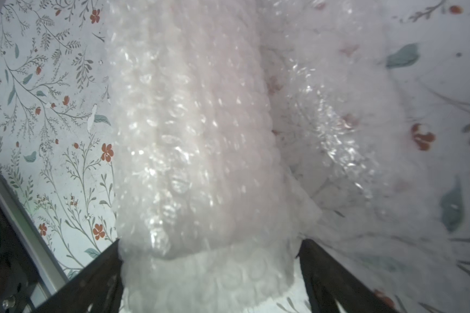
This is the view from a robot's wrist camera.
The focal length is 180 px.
Keeping the gripper fixed, to line up with it the floral table cover at <37, 102> would have to be pushed in this view to the right.
toward the bubble wrap at <183, 125>, the camera-relative depth direction for the floral table cover at <37, 102>: closer
The sideways direction that takes the gripper away from the bubble wrap at <183, 125> is right.
The vertical direction in the image that takes the gripper away from the bubble wrap at <183, 125> is down.
